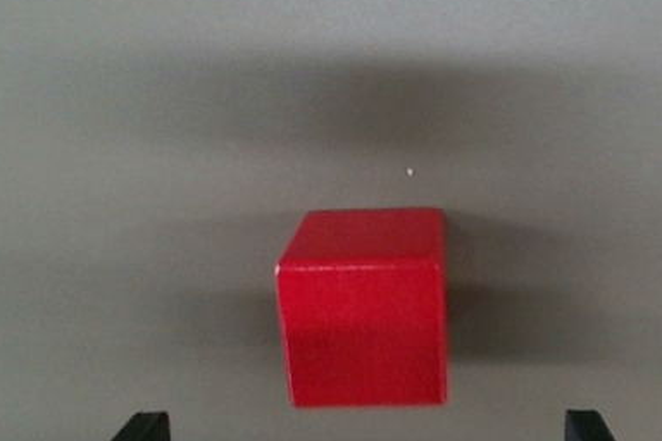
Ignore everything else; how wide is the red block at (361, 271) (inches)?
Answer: 1.9in or so.
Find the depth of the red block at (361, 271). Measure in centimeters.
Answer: It's 19.5cm away.
